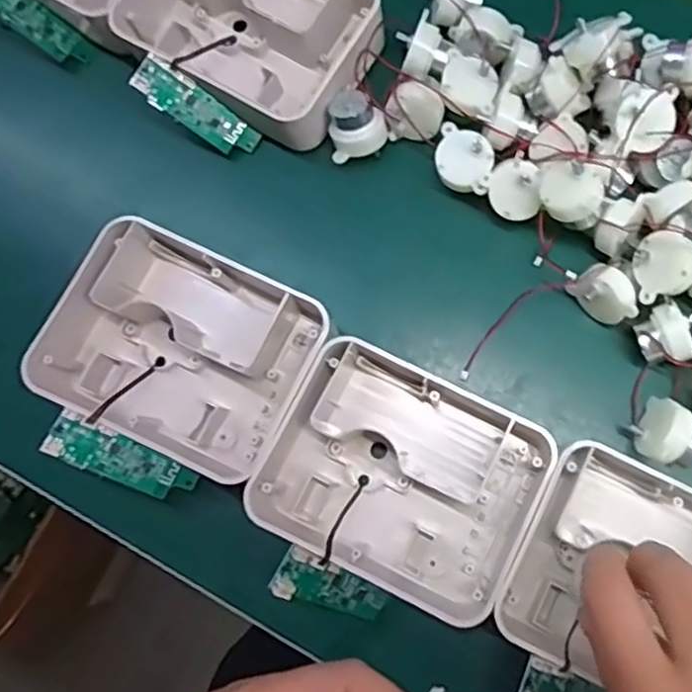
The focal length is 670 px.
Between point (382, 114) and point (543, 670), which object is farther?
point (382, 114)

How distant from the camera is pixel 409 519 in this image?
1.146 feet

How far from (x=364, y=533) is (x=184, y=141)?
0.807 ft

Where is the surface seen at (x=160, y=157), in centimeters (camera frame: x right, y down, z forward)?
(-10.6, -11.4, 41.7)

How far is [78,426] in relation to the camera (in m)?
0.350

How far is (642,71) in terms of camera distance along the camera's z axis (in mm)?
350

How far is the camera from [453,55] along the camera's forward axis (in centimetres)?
36.9

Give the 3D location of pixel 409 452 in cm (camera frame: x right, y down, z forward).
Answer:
(3.7, 5.5, 35.8)

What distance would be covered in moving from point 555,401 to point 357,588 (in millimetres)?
140

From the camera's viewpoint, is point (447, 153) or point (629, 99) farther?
point (447, 153)

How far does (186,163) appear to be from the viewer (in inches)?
16.34

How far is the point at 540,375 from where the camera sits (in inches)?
14.01

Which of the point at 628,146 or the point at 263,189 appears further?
the point at 263,189

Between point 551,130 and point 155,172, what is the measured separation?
0.777 feet

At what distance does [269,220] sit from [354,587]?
0.707 feet

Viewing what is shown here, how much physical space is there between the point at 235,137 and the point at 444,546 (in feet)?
0.847

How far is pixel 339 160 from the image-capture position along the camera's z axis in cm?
38.4

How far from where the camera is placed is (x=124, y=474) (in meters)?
0.354

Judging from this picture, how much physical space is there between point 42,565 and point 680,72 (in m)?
0.807

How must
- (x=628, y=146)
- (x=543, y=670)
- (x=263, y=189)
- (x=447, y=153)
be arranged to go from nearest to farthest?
1. (x=543, y=670)
2. (x=628, y=146)
3. (x=447, y=153)
4. (x=263, y=189)

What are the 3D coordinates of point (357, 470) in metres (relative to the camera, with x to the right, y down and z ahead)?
(0.009, 0.064, 0.357)

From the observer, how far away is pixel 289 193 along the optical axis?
0.406 meters

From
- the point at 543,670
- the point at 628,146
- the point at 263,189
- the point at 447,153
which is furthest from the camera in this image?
the point at 263,189
